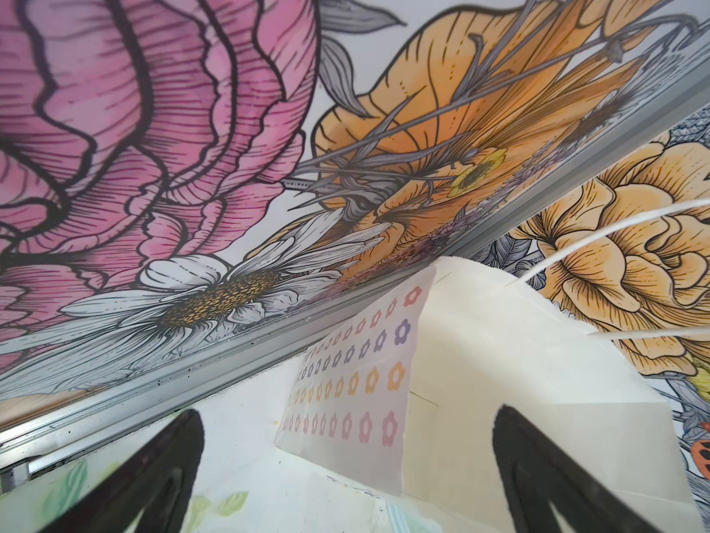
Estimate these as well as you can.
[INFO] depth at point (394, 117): 145 mm.
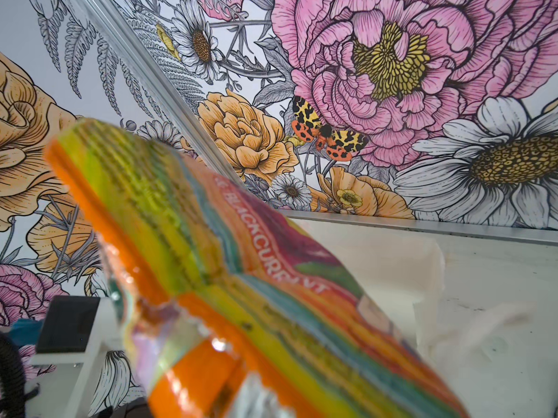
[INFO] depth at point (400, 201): 494 mm.
